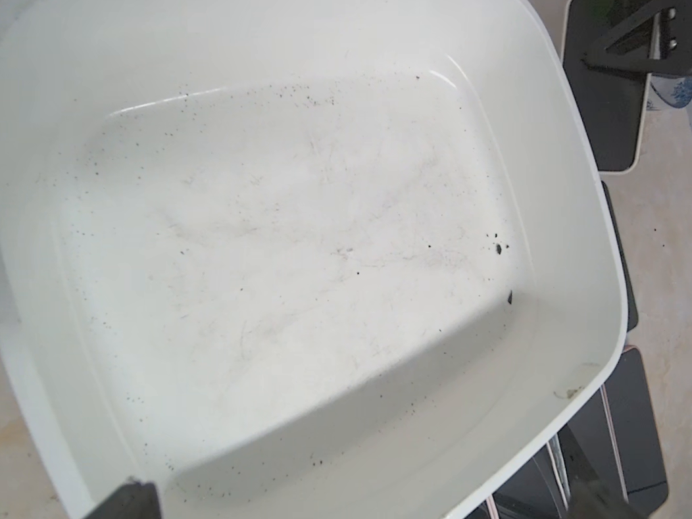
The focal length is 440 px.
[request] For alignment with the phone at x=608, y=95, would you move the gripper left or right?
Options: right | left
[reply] right
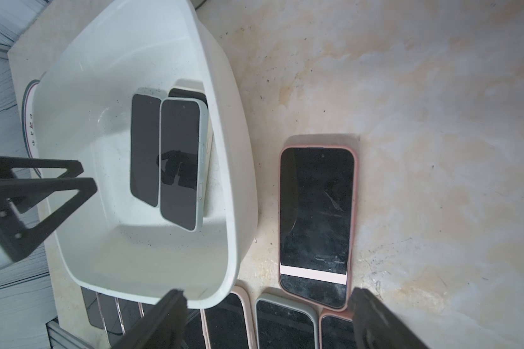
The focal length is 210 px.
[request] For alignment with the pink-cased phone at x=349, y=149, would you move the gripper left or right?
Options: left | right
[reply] right
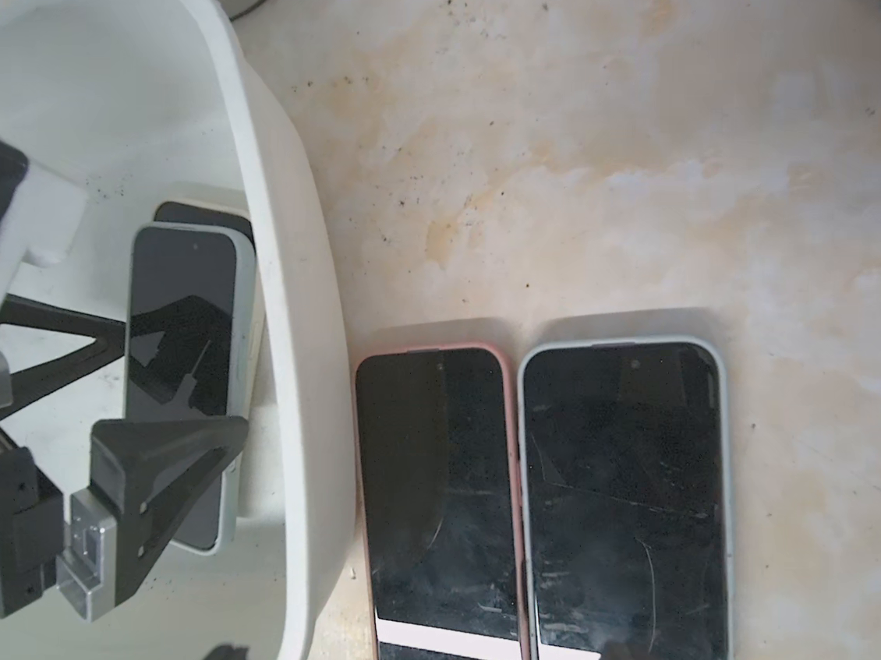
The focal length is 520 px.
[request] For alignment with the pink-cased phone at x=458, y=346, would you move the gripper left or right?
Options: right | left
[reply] right
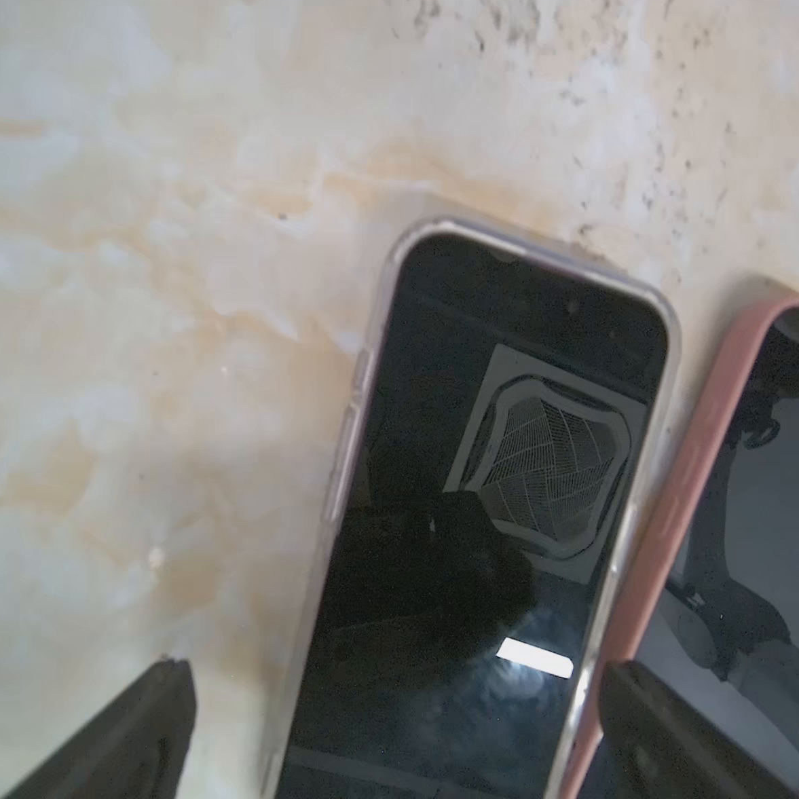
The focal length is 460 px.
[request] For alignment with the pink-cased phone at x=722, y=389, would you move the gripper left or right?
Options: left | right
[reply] right
